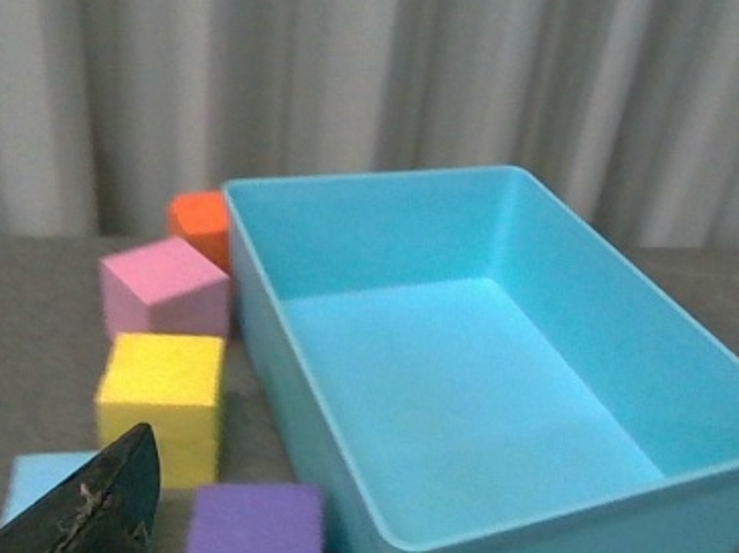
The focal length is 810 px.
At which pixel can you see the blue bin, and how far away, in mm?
[569,547], 340 mm

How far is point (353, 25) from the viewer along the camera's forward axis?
63.0 centimetres

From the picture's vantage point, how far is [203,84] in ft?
2.05

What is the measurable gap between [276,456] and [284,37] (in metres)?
0.36

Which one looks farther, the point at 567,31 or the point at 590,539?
the point at 567,31

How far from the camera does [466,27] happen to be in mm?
672

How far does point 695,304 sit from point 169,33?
0.48m

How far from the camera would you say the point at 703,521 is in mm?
378

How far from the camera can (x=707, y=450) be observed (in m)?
0.45

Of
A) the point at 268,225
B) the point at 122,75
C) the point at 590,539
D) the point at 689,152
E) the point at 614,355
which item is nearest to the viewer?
the point at 590,539

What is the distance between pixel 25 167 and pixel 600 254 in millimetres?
432

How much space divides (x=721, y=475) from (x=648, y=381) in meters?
0.14

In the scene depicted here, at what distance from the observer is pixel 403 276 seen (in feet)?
2.08

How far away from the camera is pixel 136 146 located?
0.68 meters

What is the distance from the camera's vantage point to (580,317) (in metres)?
0.55

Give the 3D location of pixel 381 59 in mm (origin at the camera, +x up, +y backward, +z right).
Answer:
(171, -634, 10)

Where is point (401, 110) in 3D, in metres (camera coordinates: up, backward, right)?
(0.143, -0.690, 0.028)

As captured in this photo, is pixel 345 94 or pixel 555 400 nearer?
pixel 555 400
